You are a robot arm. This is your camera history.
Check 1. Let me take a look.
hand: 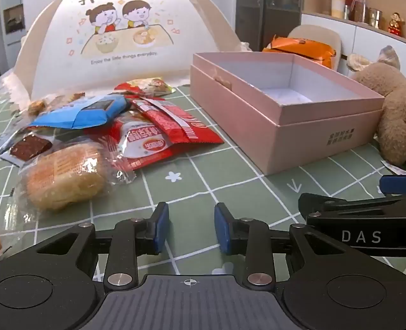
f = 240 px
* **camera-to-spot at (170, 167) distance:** 8.5 inches.
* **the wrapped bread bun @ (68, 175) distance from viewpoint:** 5.9 inches.
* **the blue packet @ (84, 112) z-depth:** 8.6 inches.
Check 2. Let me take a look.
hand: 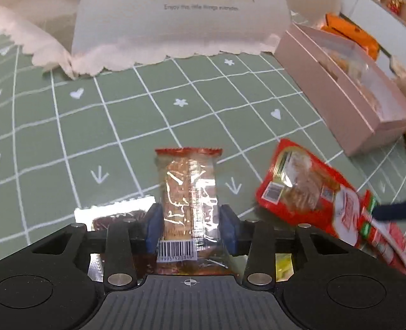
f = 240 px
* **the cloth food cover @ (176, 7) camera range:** 10.2 inches.
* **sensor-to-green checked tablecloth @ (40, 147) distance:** 6.7 inches.
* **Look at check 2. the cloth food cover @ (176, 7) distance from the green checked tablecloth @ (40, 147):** 9.3 inches.
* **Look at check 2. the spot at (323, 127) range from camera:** 10.7 inches.
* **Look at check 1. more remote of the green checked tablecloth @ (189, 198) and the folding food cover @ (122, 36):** The folding food cover.
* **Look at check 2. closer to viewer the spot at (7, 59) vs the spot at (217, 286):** The spot at (217, 286).
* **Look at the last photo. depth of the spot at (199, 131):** 8.7 inches.
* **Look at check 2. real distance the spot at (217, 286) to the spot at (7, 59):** 14.0 inches.
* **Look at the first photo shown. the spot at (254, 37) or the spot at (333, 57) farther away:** The spot at (254, 37).
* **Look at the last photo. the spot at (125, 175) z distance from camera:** 7.1 inches.
